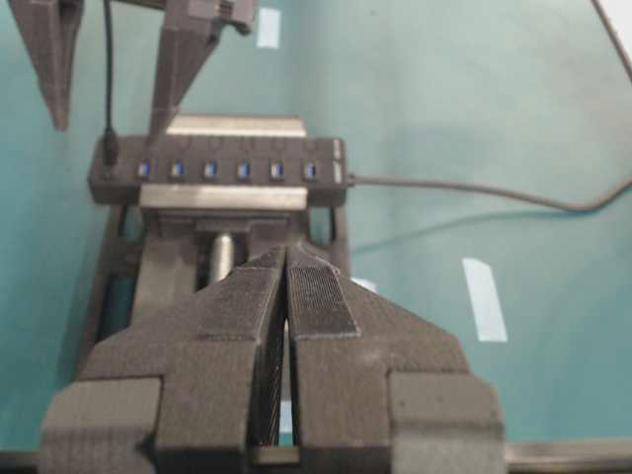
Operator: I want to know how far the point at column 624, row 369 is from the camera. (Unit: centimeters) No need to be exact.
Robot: 38 centimeters
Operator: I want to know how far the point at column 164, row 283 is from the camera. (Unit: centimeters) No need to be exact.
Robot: 37 centimeters
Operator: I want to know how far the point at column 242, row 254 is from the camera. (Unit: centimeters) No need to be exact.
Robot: 38 centimeters
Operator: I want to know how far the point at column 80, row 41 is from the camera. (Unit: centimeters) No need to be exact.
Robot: 54 centimeters
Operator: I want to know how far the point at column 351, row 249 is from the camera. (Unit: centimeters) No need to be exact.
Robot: 42 centimeters
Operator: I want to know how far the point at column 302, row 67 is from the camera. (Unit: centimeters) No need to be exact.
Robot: 53 centimeters
